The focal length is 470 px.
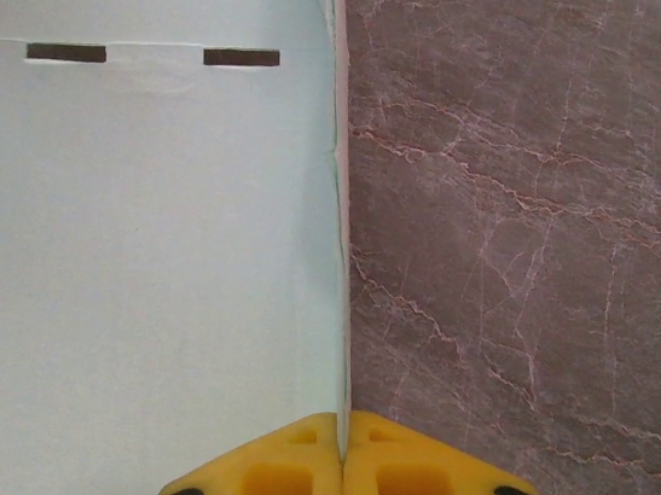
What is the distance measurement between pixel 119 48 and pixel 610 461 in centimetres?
17.3

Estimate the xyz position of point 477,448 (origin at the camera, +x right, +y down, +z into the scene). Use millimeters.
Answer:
(39, 53, 121)

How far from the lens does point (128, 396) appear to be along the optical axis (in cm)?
10.9

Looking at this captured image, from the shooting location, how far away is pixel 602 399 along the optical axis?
0.418 ft

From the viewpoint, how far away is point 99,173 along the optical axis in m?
0.122

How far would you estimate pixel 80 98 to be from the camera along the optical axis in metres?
0.126

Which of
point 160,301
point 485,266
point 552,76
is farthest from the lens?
point 552,76

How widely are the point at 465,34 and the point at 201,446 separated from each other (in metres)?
0.158

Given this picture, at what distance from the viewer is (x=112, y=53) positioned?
129mm

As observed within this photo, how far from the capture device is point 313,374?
0.112 meters

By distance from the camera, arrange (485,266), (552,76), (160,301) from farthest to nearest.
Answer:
1. (552,76)
2. (485,266)
3. (160,301)

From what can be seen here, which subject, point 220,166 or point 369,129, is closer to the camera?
point 220,166

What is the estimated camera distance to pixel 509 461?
12.0 cm

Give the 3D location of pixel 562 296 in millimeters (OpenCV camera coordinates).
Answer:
(69, 15, 137)

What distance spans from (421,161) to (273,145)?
1.97 inches

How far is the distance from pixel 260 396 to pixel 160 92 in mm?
83

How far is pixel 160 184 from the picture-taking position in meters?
0.122

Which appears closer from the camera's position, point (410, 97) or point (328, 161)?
point (328, 161)

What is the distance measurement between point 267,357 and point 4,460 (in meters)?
0.061

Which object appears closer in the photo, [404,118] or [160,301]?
[160,301]

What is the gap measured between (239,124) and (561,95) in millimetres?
113

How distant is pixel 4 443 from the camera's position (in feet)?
0.344

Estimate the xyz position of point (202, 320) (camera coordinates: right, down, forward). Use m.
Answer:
(-0.031, 0.018, 0.114)
